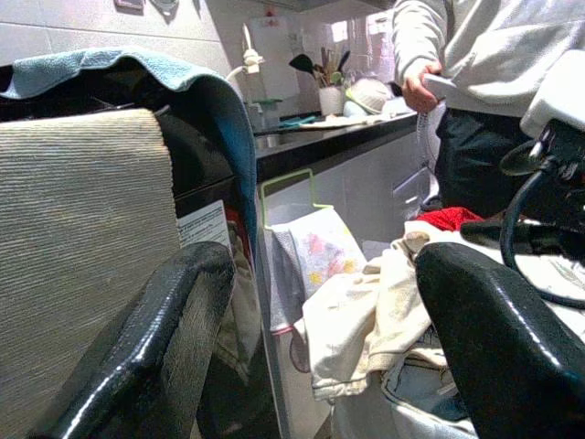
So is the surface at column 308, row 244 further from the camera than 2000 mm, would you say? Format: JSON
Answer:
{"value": false}
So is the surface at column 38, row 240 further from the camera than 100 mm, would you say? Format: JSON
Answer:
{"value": true}
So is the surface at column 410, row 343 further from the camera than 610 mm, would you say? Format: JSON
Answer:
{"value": false}
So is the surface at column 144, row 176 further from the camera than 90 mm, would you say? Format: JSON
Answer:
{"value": true}
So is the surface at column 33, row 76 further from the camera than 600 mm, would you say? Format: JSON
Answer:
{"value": false}
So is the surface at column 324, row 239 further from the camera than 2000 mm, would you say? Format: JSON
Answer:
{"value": false}
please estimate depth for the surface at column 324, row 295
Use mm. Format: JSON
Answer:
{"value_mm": 433}
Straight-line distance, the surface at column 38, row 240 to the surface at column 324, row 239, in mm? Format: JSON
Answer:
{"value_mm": 574}
